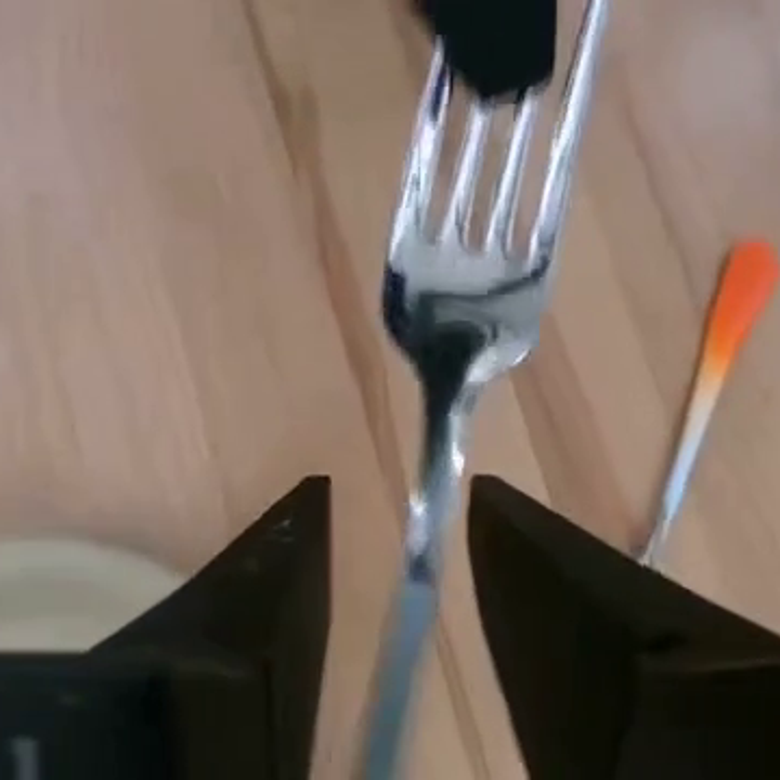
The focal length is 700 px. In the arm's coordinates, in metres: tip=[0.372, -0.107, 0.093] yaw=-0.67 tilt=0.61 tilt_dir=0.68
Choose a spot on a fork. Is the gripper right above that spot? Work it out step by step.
Fork: pixel (464, 295)
Going straight down, the gripper lands at: (324, 542)
Error right in the picture ≈ 0.006 m
Error up in the picture ≈ 0.031 m
Picture right, in the arm's axes = (cos(yaw), sin(yaw)) = (cos(-0.67), sin(-0.67)) = (0.784, -0.621)
Picture up, in the arm's axes = (-sin(yaw), cos(yaw)) = (0.621, 0.784)
Move = error right × picture right + error up × picture up = 0.006 × (0.784, -0.621) + 0.031 × (0.621, 0.784) = (0.024, 0.021) m
Goal = tip + move = (0.372, -0.107) + (0.024, 0.021) = (0.396, -0.086) m
Distance to move = √(0.024² + 0.021²) = 0.032 m
Lined up (within 0.02 m)? 0.032 ≥ 0.02, so no
